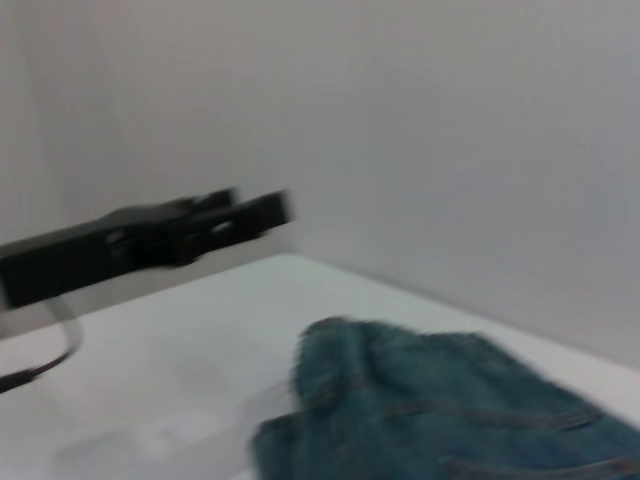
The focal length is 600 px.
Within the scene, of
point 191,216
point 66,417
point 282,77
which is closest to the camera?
point 191,216

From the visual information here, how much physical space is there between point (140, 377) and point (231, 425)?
4.24 inches

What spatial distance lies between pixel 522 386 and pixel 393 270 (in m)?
0.229

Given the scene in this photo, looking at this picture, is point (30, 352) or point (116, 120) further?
point (116, 120)

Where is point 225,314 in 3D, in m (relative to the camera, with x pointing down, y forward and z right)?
(0.069, 0.574, -0.096)

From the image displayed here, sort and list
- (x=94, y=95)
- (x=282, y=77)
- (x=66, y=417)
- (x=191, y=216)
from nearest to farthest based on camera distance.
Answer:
(x=191, y=216), (x=66, y=417), (x=282, y=77), (x=94, y=95)

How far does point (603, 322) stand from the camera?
1.451 feet

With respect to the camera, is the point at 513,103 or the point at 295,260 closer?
the point at 513,103

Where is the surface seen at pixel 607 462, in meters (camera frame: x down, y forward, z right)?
(0.119, 0.330, 0.152)

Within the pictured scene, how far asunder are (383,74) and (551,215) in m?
0.191

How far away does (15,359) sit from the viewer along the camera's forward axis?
516mm

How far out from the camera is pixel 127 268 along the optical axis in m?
0.297

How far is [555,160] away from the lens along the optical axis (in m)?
0.435

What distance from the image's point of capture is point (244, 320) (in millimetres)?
559

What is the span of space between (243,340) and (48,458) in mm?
179

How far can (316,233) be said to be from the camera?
676 mm

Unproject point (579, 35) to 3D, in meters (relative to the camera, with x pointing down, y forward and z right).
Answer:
(-0.134, 0.396, 0.164)

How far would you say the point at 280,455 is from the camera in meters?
0.360

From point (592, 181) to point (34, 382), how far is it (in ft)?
1.447

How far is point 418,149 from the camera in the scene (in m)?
0.529

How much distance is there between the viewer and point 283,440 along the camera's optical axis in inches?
14.65

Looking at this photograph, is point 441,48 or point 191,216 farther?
point 441,48

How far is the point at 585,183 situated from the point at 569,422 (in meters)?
0.164
